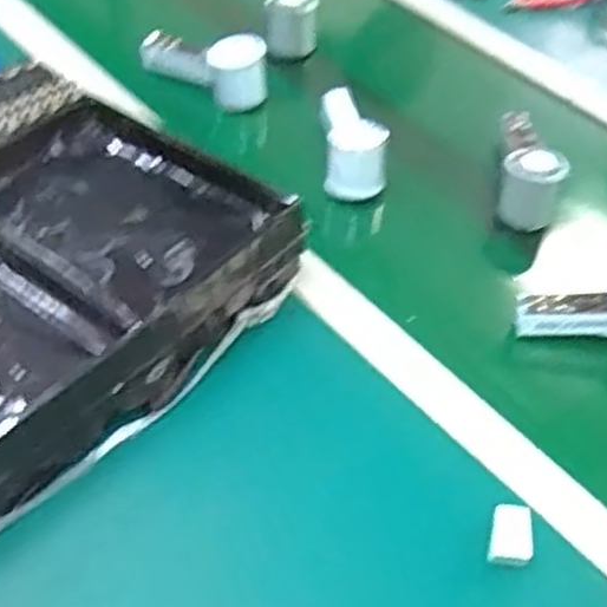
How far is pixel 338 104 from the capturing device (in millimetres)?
924

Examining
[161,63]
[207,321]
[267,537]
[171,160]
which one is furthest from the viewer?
[161,63]

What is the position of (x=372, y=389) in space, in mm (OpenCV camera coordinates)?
(55, 68, 676)

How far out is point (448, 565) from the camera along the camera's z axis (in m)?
0.597

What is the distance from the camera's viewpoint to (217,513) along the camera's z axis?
2.093 ft

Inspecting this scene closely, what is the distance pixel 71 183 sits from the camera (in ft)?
2.652

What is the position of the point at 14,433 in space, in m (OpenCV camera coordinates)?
(-0.191, 0.087, 0.570)

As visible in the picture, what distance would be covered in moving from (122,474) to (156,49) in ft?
1.839

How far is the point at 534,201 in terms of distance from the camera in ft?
2.712

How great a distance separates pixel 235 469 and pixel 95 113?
395 millimetres

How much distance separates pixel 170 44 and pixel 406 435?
568mm

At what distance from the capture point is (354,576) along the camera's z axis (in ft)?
1.983

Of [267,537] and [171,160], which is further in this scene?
[171,160]

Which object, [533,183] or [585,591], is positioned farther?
[533,183]

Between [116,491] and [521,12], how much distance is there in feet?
2.792

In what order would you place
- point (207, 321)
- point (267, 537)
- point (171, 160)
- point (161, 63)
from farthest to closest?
point (161, 63) → point (171, 160) → point (207, 321) → point (267, 537)

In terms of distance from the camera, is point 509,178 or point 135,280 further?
point 509,178

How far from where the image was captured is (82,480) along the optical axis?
63.7 cm

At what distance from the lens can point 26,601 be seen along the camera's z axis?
58.8cm

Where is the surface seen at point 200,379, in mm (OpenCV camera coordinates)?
(-83, 61, 687)

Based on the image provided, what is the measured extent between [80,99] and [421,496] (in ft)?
1.668

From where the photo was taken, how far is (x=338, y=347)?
699mm

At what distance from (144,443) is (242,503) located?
0.294 feet
